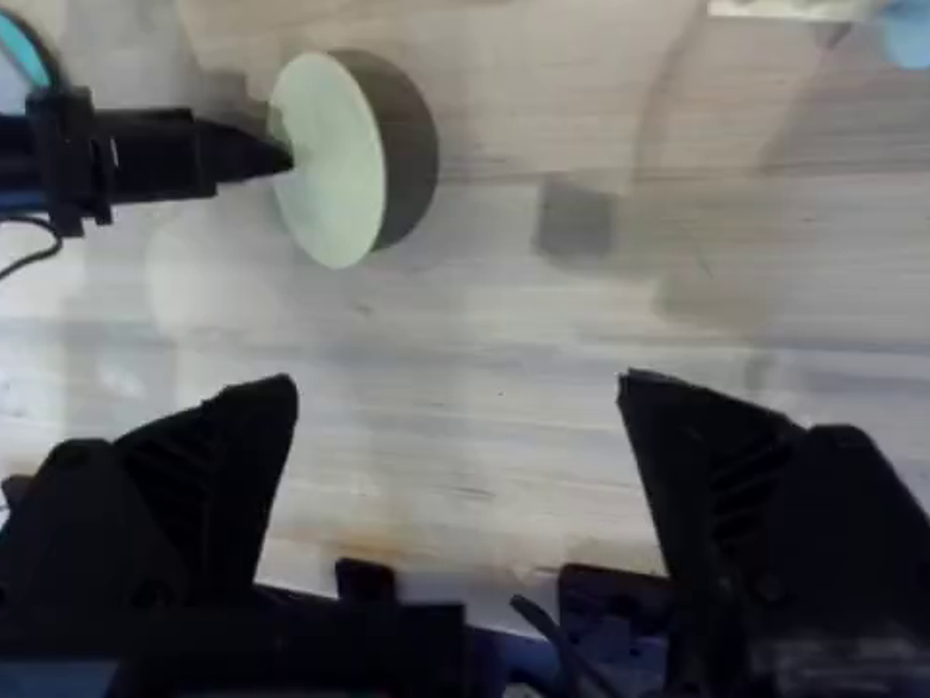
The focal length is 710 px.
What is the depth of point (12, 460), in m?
0.629
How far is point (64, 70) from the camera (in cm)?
46.0
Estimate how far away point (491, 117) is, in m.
0.375
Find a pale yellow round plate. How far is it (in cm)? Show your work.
Location: (334, 187)
Edges: (322, 54), (336, 269)
Apparent size = sqrt((336 - 322)**2 + (269 - 54)**2) = 215 px
True size ~ 11.6 cm
Depth = focal length * true size / apparent size = 710 * 11.6 / 215 = 38.3 cm
